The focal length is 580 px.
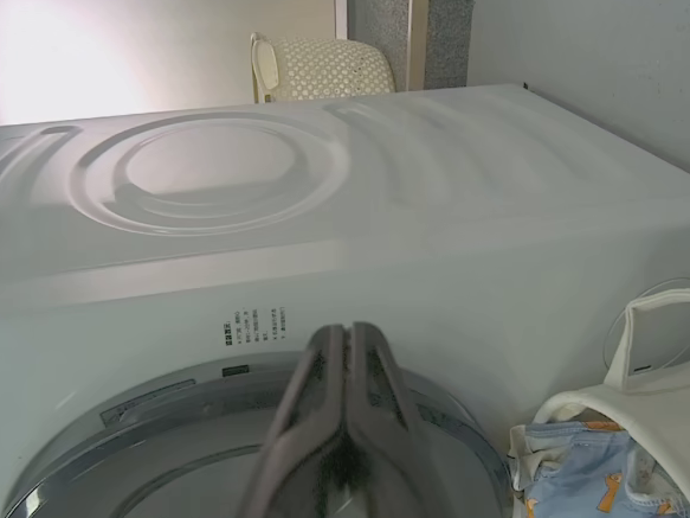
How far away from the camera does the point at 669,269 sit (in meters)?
0.511

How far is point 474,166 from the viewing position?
1.907ft

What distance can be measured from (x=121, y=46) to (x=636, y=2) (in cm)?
97.2

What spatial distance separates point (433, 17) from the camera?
993 millimetres

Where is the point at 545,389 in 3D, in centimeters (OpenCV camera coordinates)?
(18.6, 12.3, 54.7)

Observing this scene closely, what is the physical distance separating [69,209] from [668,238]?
51.0cm

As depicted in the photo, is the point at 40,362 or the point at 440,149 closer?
the point at 40,362

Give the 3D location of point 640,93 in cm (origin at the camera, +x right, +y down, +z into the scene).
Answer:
(33.1, -18.6, 65.2)

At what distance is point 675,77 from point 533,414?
14.79 inches

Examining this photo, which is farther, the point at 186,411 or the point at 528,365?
the point at 528,365

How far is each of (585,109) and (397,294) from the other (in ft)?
1.498

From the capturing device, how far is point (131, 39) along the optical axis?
3.914 ft

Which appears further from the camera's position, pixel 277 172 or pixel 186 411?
pixel 277 172

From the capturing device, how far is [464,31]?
1013mm

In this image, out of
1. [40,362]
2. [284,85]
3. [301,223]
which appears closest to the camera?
[40,362]

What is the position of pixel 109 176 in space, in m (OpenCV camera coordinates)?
(-0.220, -0.077, 0.539)

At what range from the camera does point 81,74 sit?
119.1 cm

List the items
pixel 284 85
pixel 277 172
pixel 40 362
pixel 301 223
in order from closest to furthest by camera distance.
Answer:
pixel 40 362, pixel 301 223, pixel 277 172, pixel 284 85

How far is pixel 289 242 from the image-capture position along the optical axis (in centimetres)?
45.1

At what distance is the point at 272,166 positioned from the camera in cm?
56.9

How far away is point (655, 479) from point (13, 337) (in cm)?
46.9

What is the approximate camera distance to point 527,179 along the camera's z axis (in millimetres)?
557

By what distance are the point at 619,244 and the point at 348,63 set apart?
0.714m
